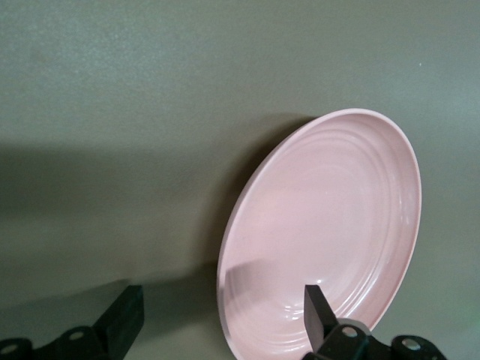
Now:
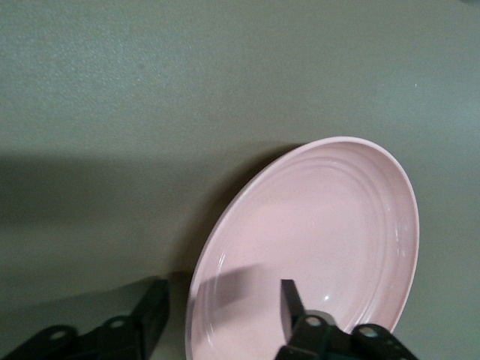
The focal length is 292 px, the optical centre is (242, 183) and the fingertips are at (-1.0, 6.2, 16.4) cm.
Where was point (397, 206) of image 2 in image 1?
[402, 178]
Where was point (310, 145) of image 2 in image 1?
[322, 119]
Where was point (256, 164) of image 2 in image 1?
[269, 140]
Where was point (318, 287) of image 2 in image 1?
[320, 271]
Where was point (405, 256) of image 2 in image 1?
[408, 224]
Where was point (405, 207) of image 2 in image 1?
[409, 178]
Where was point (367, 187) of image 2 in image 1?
[374, 161]
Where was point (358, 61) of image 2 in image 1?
[368, 39]
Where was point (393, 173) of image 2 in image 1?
[399, 146]
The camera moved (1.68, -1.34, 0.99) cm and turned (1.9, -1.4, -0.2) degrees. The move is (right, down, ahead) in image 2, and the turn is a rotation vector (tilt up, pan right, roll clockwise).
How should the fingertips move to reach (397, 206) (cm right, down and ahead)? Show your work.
Match in image 1: (402, 178)
Lens distortion: small
Corrected for the turn = (402, 178) rotated by (-1.9, 1.4, 0.2) degrees = (411, 188)
Disparity in y = 188 - 206 = -18 px
Pixels from centre = 188 - 183 = 5 px
Depth = (focal length * move down - pixels from centre * move ahead) / disparity = (292 * (-1.34) - 5 * 0.99) / (-18) = (-391.28 - 4.95) / (-18) = -396.23 / (-18) = 22.0 cm
Right of the camera = (x - centre x) * depth / focal length = (397 - 242) * 22.0 / 292 = 11.7 cm
Down from the camera = (y - centre y) * depth / focal length = (206 - 183) * 22.0 / 292 = 1.7 cm
Offset = (right, down, depth) - fingertips = (11.7, 1.7, 22.0) - (-1.0, 6.2, 16.4) = (12.7, -4.5, 5.6) cm
Between the fingers? no
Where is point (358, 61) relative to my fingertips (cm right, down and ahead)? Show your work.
Match in image 1: (368, 39)
Lens distortion: small
Corrected for the turn = (368, 39) rotated by (-1.9, 1.4, 0.2) degrees = (375, 50)
Disparity in x = 375 - 358 = 17 px
Pixels from centre = 375 - 242 = 133 px
Depth = (focal length * move right - pixels from centre * move ahead) / disparity = (292 * 1.68 - 133 * 0.99) / 17 = (490.56 - 131.67) / 17 = 358.89 / 17 = 21.1 cm
Right of the camera = (x - centre x) * depth / focal length = (358 - 242) * 21.1 / 292 = 8.4 cm
Down from the camera = (y - centre y) * depth / focal length = (61 - 183) * 21.1 / 292 = -8.8 cm
Offset = (right, down, depth) - fingertips = (8.4, -8.8, 21.1) - (-1.0, 6.2, 16.4) = (9.4, -15.0, 4.7) cm
Between the fingers? no
